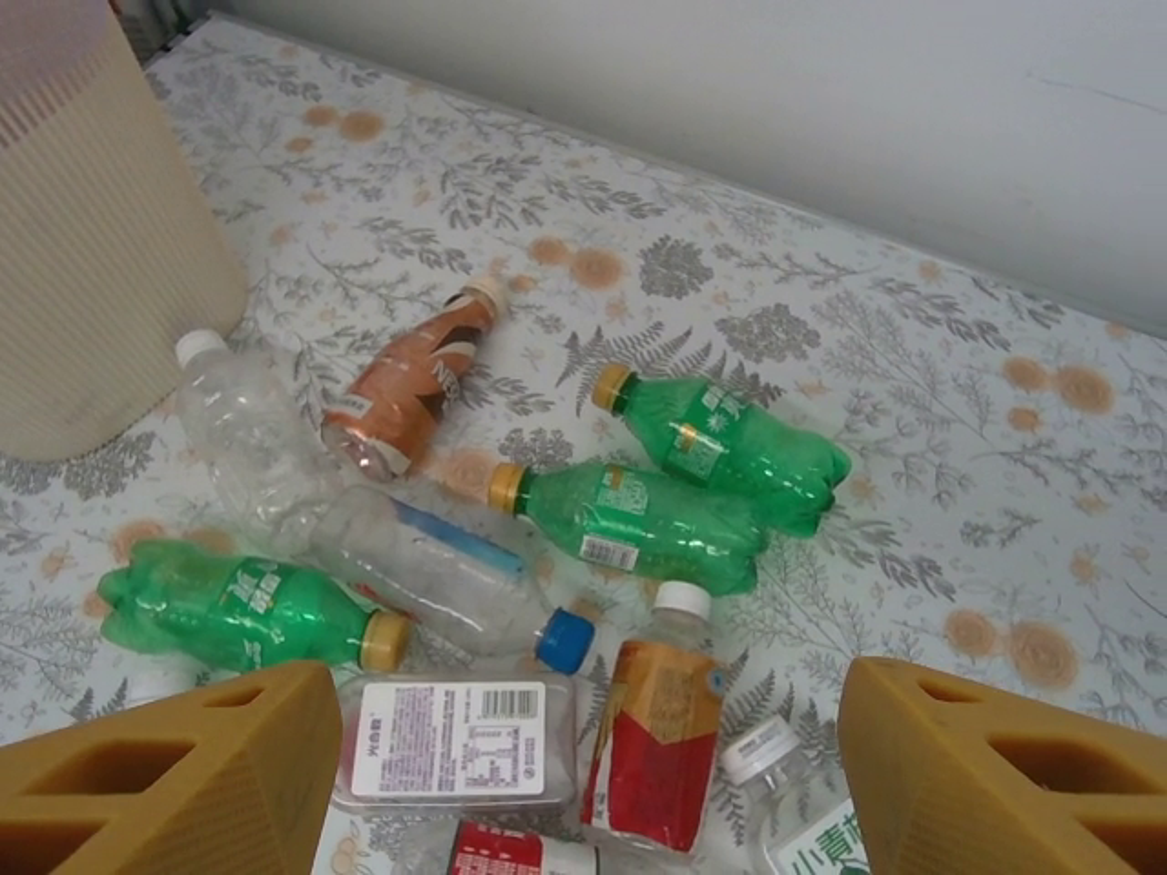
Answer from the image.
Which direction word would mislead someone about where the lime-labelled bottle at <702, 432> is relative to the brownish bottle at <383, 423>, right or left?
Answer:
left
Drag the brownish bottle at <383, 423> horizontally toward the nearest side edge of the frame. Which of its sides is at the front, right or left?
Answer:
left
